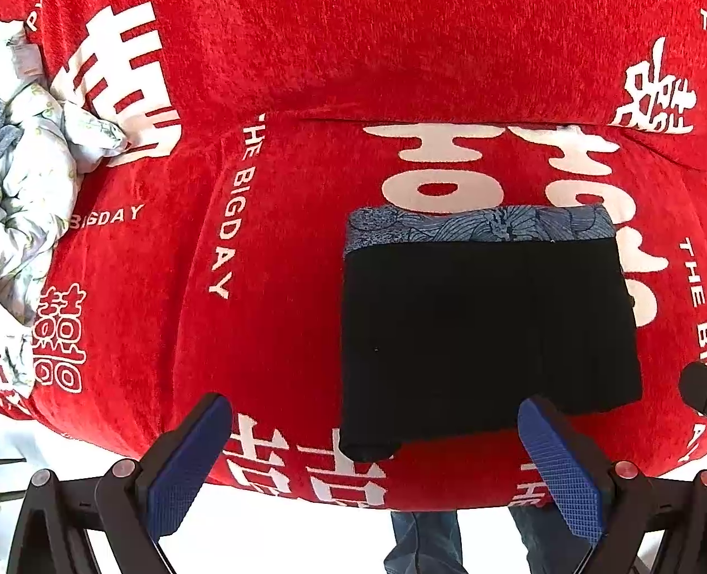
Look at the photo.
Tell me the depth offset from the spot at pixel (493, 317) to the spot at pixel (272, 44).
88 millimeters
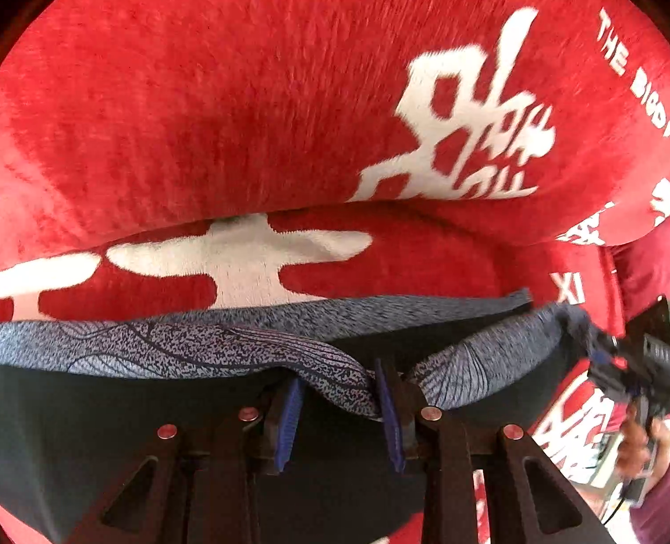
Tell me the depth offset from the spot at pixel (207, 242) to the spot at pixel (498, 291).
96 millimeters
